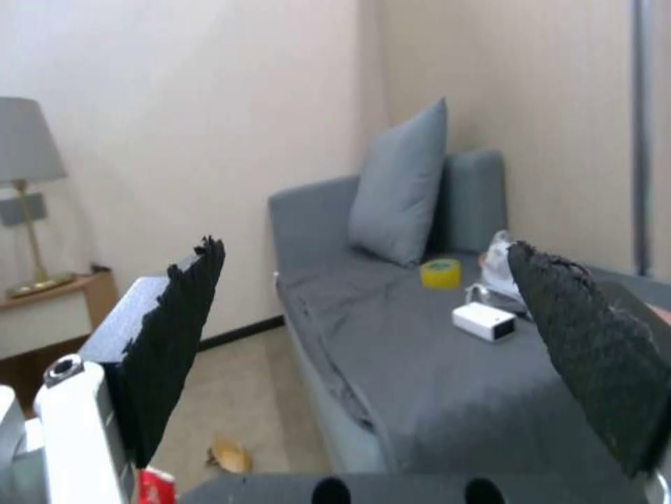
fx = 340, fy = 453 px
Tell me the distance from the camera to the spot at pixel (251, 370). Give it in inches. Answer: roughly 62.1 in
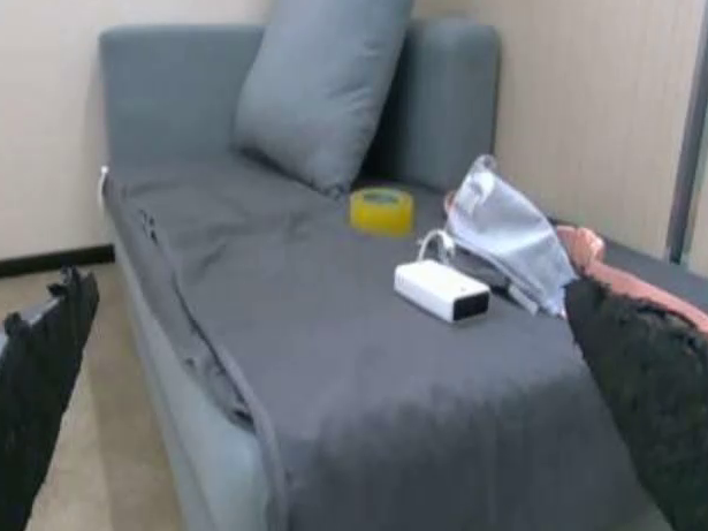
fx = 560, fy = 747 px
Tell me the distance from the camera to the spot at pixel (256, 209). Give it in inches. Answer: roughly 44.2 in
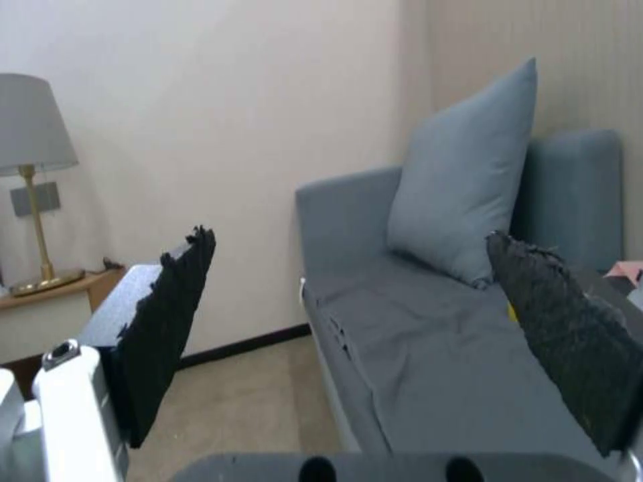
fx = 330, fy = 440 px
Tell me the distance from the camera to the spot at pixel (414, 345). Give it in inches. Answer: roughly 26.6 in
